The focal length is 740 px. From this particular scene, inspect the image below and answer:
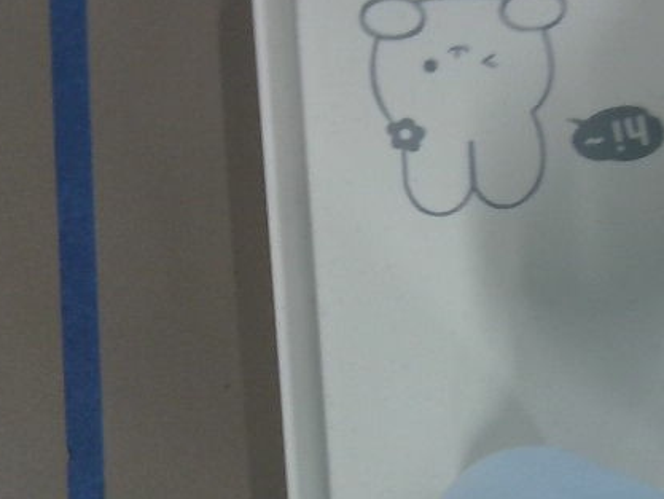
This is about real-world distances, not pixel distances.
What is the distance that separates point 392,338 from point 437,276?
0.022 meters

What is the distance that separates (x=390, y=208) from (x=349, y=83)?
1.46 inches

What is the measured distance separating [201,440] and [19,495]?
51 mm

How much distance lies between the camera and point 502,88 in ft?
0.696

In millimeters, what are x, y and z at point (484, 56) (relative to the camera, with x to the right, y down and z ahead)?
(44, -56, 212)

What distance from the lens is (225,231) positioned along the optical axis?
0.211 m

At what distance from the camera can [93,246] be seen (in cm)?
21.0

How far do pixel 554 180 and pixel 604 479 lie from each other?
0.084 meters

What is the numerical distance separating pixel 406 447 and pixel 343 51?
0.114m

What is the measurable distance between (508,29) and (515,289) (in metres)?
0.075

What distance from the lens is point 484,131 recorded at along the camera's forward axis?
0.696 ft

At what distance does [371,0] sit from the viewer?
210 millimetres

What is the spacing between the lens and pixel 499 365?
0.699ft

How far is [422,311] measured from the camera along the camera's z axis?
21.2cm

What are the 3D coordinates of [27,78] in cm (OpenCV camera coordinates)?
(-8.3, -4.7, 20.9)

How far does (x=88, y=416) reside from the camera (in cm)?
21.0

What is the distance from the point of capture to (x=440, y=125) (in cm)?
21.2

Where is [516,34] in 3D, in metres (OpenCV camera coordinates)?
(0.054, -0.063, 0.212)
